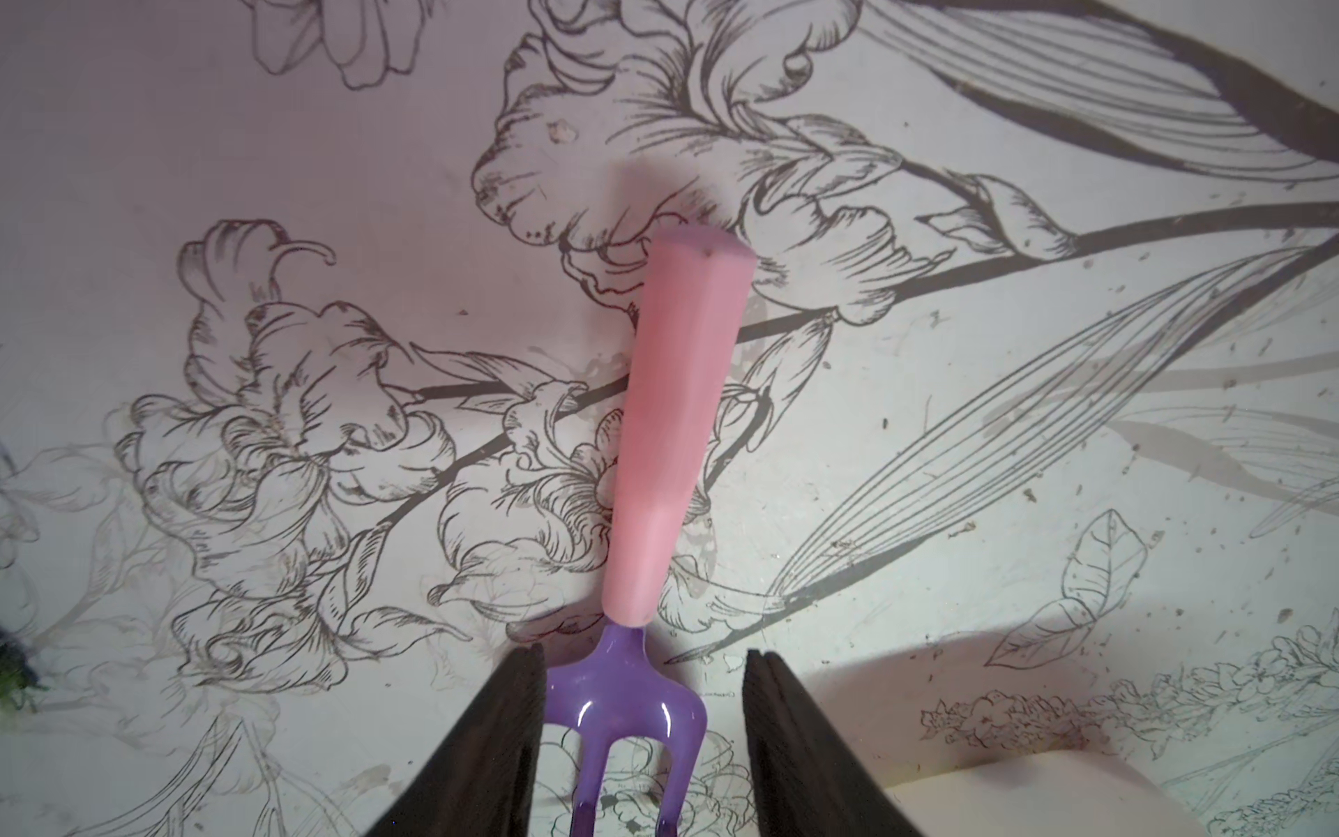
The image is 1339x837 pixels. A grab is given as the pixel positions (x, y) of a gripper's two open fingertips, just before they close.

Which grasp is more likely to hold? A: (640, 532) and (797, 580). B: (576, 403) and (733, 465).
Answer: B

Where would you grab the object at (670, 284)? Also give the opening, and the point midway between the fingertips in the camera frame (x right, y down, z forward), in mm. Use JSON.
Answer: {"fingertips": [[580, 423], [737, 448]], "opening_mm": 45, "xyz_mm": [3, 7, 132]}

